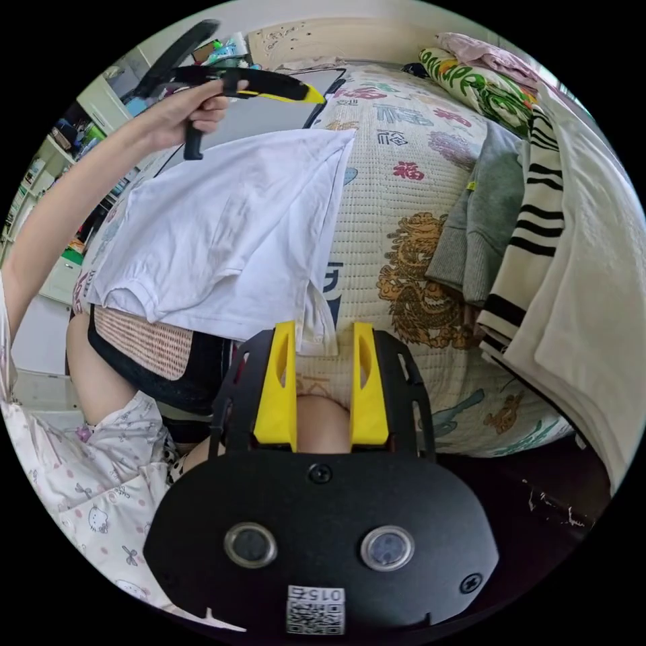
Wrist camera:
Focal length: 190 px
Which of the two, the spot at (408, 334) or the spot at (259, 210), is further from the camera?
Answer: The spot at (259, 210)
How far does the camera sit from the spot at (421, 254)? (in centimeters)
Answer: Approximately 24.9 centimetres
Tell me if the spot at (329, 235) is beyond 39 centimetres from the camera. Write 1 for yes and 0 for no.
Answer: 0
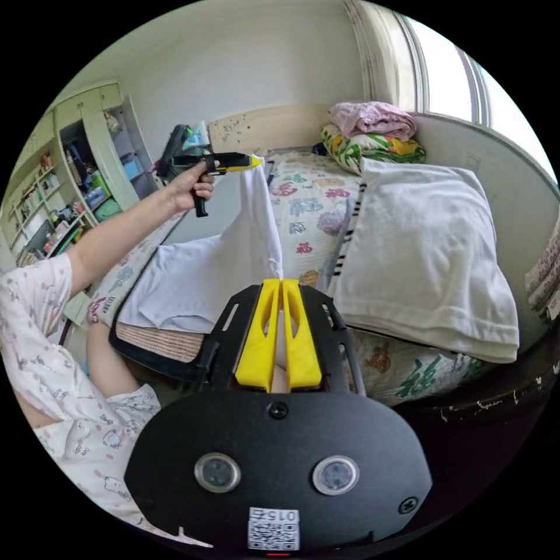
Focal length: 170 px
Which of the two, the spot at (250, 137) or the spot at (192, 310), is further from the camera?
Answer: The spot at (250, 137)
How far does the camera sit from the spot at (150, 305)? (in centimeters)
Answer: Approximately 56.5 centimetres
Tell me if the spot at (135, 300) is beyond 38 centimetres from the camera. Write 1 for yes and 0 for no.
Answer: 1
